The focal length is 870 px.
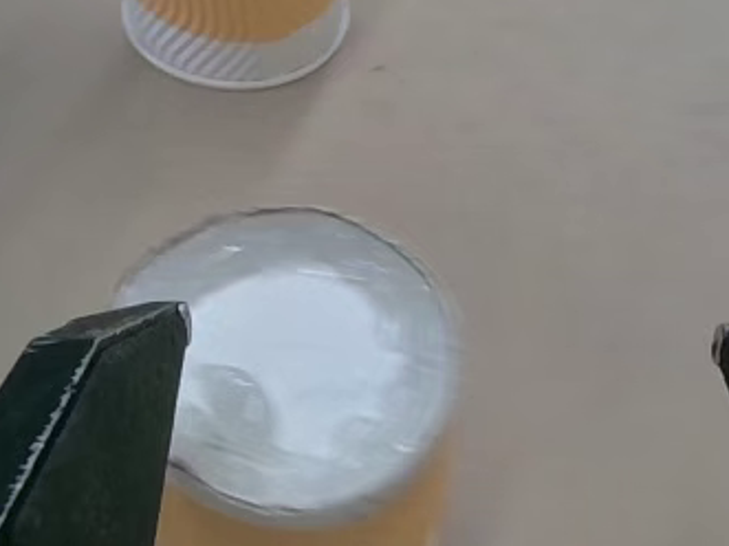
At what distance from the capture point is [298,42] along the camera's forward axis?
280mm

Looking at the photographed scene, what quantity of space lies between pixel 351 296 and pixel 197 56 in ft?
0.516

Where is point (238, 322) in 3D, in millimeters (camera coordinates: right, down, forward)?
(-20, 8, 138)

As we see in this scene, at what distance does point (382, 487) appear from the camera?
0.427ft

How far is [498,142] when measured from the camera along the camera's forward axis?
0.285 meters

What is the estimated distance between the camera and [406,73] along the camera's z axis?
298 mm

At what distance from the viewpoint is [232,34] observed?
26.6 cm

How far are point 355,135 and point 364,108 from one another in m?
0.012

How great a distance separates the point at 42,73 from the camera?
0.279 metres

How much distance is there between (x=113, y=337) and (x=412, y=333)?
0.069m

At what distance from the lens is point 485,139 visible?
28.5cm

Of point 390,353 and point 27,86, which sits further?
point 27,86

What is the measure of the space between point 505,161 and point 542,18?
0.251ft

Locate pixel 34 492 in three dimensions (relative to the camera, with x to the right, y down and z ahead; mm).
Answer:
(-23, 16, 62)

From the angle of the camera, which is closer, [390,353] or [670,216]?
[390,353]

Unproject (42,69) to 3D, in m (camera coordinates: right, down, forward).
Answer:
(-0.102, -0.065, 0.280)

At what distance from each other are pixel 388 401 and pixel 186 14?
0.551ft

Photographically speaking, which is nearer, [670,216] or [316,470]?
[316,470]

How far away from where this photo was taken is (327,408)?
133 mm

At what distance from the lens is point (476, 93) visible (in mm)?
296

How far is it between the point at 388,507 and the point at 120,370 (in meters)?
0.078
